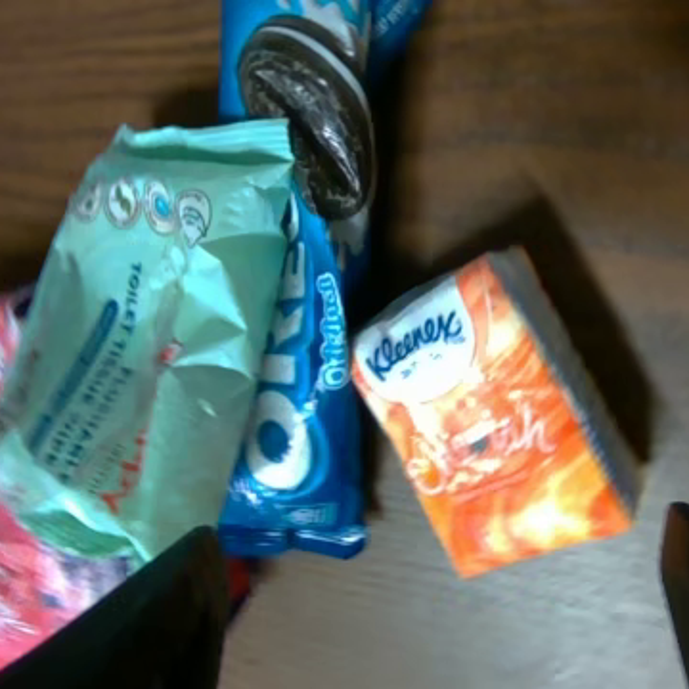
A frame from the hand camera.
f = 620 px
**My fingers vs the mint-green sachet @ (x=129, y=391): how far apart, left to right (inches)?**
3.0 to the left

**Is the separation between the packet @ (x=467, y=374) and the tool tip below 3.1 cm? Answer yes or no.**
no

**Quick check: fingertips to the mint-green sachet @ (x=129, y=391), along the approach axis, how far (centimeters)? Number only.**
6.5

